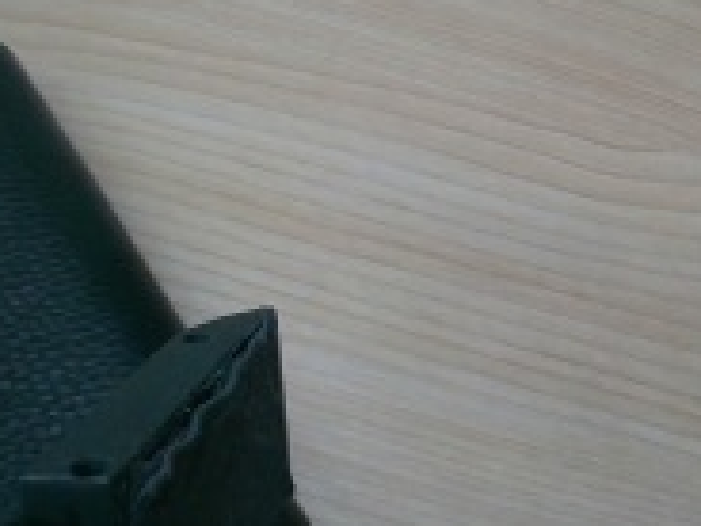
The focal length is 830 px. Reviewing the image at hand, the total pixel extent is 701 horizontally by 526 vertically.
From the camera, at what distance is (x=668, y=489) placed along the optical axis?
0.455ft

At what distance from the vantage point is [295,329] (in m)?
0.171

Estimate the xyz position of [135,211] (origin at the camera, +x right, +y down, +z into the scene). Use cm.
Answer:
(-4.6, -1.1, 19.7)

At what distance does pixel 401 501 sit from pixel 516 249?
0.062 m

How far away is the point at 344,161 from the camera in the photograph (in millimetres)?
201

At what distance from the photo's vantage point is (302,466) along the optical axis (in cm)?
15.1

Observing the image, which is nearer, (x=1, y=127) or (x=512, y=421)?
(x=512, y=421)

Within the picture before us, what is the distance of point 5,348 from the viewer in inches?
6.05

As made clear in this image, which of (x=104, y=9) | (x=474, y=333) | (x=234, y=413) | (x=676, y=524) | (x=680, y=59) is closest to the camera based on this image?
(x=234, y=413)

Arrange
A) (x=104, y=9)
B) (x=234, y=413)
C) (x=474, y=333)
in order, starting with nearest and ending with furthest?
(x=234, y=413) < (x=474, y=333) < (x=104, y=9)

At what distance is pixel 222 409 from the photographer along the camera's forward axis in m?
0.083

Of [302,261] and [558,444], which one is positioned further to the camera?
[302,261]

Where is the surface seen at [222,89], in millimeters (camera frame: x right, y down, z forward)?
(-31, -44, 222)

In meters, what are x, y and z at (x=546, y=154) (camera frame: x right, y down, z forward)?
(0.047, -0.026, 0.196)

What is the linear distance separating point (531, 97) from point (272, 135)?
0.065 metres

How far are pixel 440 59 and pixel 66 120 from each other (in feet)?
0.306

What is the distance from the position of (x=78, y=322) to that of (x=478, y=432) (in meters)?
0.073

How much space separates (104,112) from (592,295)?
0.128 meters

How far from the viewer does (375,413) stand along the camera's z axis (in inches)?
6.15

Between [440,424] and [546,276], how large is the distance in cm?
4.2

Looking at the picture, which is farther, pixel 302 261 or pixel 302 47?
pixel 302 47

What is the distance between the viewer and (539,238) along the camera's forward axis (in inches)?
7.07

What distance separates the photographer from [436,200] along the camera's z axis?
19.0 cm
